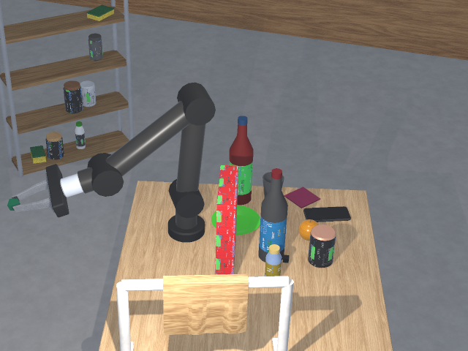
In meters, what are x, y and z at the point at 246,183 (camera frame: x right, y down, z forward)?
(0.038, 0.024, 2.685)

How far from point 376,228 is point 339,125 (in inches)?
35.95

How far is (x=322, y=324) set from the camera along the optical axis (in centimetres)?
228.3

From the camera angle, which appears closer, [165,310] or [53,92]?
[165,310]

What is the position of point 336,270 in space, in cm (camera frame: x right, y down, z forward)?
(30.0, 27.9, 246.9)

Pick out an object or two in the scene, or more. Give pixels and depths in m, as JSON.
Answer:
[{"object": "box", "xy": [226, 219], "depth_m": 2.281}, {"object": "bottle", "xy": [273, 217], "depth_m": 2.395}]

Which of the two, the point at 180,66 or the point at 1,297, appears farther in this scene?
the point at 180,66

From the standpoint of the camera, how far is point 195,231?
2.549 meters

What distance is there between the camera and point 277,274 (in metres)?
2.403

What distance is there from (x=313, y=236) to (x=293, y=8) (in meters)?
3.223

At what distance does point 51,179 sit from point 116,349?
517 mm

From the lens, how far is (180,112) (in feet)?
7.649

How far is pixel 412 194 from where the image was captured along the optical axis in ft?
13.261

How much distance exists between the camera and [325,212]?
269.4 centimetres

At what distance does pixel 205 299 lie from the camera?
199.9 cm

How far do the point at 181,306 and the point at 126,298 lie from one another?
5.22 inches

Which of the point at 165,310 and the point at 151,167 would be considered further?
the point at 151,167

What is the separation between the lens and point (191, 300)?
6.554 ft
